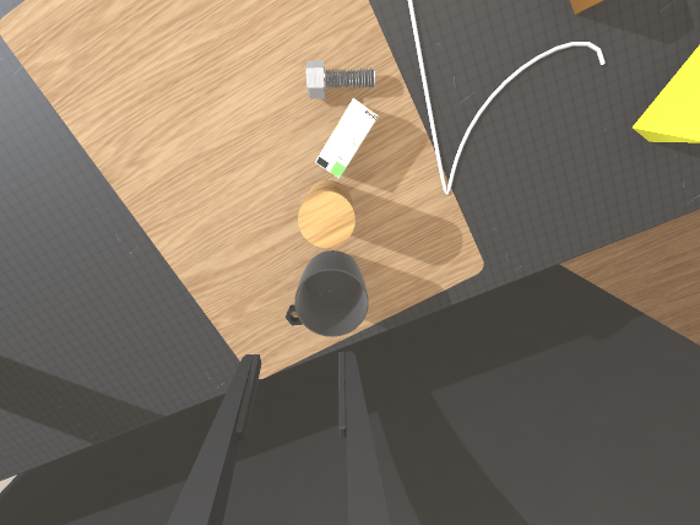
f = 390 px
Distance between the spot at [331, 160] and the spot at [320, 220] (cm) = 6
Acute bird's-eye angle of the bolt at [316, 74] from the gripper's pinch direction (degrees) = 0
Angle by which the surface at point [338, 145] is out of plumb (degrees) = 90
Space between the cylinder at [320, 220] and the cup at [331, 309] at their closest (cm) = 2
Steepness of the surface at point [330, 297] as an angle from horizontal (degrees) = 0
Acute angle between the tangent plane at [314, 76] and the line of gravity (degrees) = 88
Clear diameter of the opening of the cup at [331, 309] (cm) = 6
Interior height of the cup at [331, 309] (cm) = 6
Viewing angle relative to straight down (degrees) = 18
